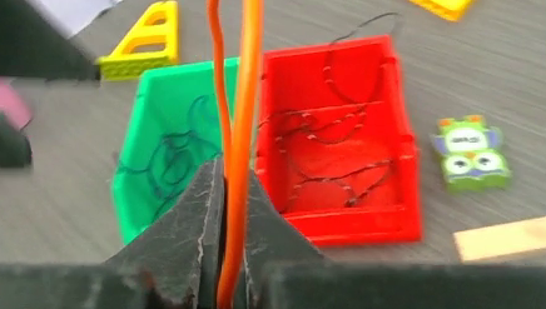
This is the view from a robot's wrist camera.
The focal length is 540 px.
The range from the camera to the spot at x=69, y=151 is 60.1 centimetres.
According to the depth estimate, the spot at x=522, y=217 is 44.3 centimetres from the camera.
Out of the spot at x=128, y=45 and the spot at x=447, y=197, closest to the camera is the spot at x=447, y=197.
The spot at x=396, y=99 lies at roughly 44.5 centimetres from the camera.
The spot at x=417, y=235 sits 41.9 centimetres from the camera.
